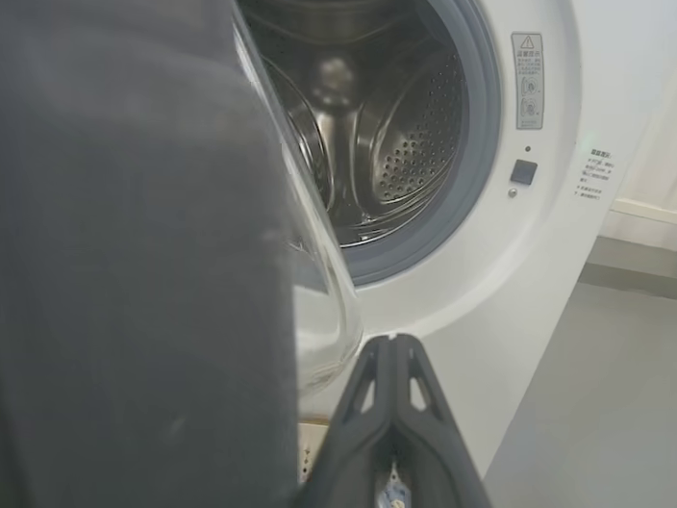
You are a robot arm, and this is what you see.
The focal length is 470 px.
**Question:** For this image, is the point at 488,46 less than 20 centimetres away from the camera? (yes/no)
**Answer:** No.

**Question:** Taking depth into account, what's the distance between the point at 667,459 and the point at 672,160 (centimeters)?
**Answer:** 93.2 centimetres.

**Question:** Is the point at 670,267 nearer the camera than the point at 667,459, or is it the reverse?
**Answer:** The point at 667,459.

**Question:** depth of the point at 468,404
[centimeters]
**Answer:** 54.6 centimetres.

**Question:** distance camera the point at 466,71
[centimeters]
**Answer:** 38.9 centimetres.

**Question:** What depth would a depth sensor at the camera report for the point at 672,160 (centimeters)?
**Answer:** 127.8 centimetres.

